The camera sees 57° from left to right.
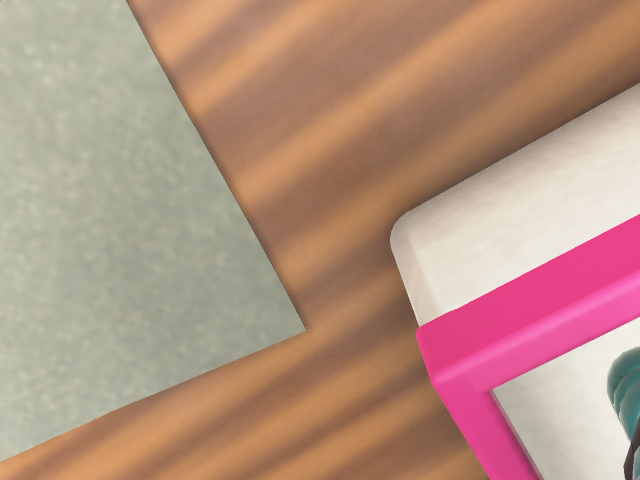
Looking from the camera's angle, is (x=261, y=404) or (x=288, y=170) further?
(x=261, y=404)

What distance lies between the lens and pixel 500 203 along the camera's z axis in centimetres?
14.9

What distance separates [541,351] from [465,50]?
103mm

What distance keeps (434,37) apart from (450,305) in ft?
0.29

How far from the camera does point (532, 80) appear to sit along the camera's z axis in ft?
0.57

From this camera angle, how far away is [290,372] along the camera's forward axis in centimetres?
20.5

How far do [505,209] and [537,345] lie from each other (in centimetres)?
5.3

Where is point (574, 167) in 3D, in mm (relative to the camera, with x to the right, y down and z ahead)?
(62, -18, 143)

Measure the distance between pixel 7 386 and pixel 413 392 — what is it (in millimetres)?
141

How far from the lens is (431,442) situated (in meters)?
0.21

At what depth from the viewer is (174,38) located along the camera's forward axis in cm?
17.0

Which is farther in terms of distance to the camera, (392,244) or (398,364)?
(398,364)

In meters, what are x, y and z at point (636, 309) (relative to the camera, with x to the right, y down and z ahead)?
(0.052, 0.011, 0.096)

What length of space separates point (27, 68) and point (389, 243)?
4.74 inches

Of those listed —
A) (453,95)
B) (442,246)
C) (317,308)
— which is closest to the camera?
(442,246)

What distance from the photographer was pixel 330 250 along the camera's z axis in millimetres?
191

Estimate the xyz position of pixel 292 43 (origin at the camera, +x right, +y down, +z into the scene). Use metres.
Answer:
(-0.008, -0.057, 0.170)

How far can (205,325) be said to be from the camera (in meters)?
0.20

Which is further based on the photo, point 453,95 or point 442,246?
point 453,95

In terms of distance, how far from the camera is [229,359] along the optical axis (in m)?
0.20

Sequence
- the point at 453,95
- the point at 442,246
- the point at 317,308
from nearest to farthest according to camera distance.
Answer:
the point at 442,246 → the point at 453,95 → the point at 317,308

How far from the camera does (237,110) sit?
17.6 centimetres

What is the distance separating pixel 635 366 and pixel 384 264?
3.36 inches
